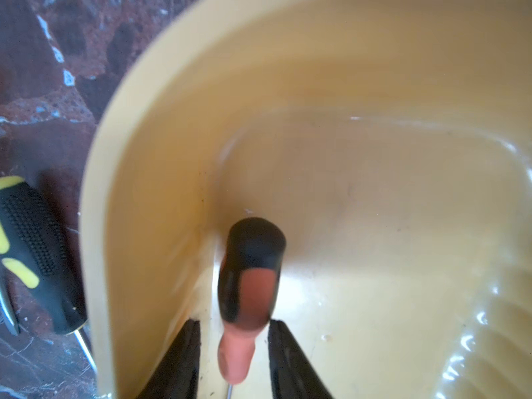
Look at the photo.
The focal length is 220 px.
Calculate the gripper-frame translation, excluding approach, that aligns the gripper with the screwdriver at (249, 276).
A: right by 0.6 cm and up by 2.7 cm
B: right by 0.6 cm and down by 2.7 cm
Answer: A: right by 0.6 cm and up by 2.7 cm
